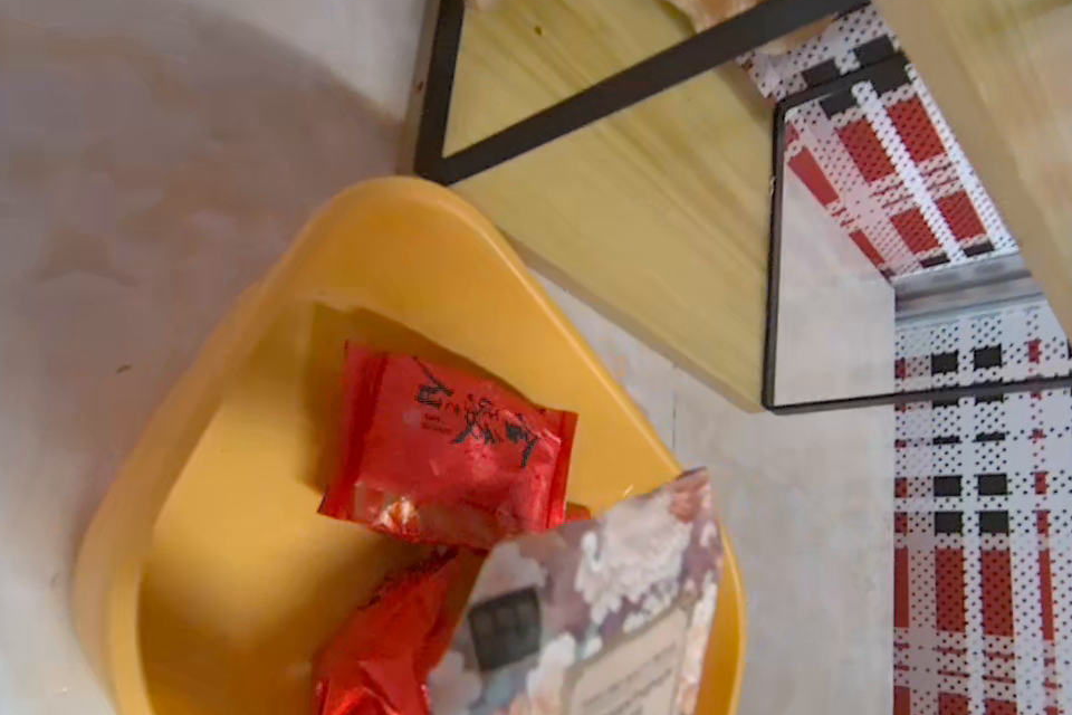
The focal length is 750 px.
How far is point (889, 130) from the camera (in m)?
0.545
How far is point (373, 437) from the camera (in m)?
0.242
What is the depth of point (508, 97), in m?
0.315
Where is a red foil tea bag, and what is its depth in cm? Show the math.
Position in the image: (456, 459)
Edges: (437, 542), (465, 371)
Apparent span = sqrt((465 - 437)^2 + (542 - 371)^2) = 173 px
Actual span: about 5.5 cm
Distance = focal length * actual span / apparent span = 750 * 5.5 / 173 = 23.8 cm
